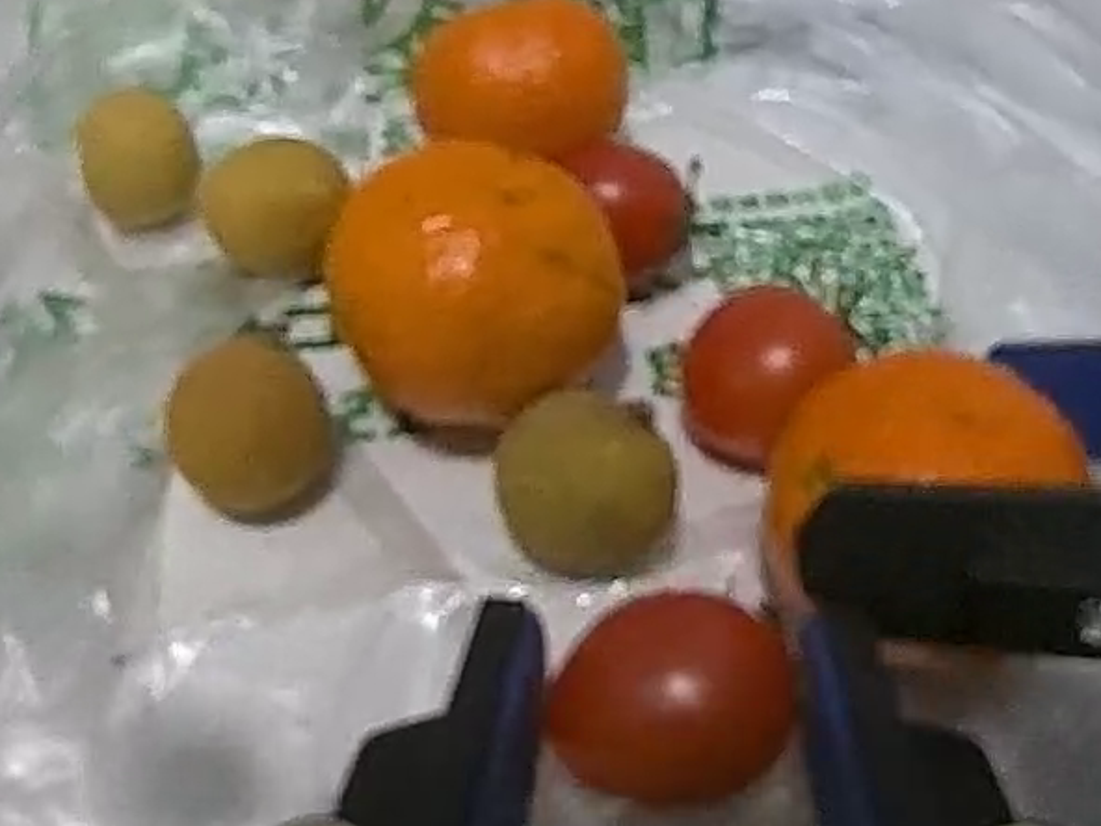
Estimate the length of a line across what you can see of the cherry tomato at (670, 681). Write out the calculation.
Actual span ≈ 2.3 cm
Opposite edges: (670, 592), (670, 804)
Span in pixels = 804 − 592 = 212 px
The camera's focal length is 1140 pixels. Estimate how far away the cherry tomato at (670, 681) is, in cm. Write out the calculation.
Depth = focal length × actual span / span in pixels = 1140 × 2.3 / 212 = 12.4 cm
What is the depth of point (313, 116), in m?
0.228
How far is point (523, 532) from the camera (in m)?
0.156
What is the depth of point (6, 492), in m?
0.156
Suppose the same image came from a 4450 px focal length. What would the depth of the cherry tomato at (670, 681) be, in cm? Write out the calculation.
Depth = focal length × actual span / span in pixels = 4450 × 2.3 / 212 = 48.3 cm
